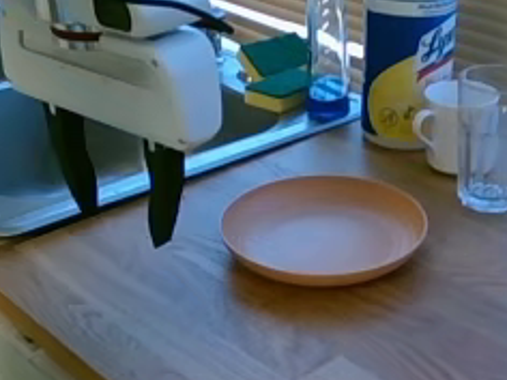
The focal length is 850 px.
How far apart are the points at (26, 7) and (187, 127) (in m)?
0.162
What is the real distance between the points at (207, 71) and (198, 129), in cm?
3.8
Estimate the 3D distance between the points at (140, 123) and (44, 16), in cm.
9.1
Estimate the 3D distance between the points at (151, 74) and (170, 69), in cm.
3.0
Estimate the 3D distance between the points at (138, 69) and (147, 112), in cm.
2.9
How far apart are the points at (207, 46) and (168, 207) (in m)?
0.134
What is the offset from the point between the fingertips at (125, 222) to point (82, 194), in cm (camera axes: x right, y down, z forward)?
-3.6, -2.3, 0.6
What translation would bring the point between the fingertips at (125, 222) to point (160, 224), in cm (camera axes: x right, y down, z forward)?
3.6, 0.4, -4.1
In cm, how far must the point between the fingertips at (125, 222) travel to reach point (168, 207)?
6.1
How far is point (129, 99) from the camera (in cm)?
58.2
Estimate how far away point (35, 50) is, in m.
0.620
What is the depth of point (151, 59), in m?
0.540
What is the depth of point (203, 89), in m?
0.559
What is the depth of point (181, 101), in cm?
54.8
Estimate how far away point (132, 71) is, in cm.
57.2
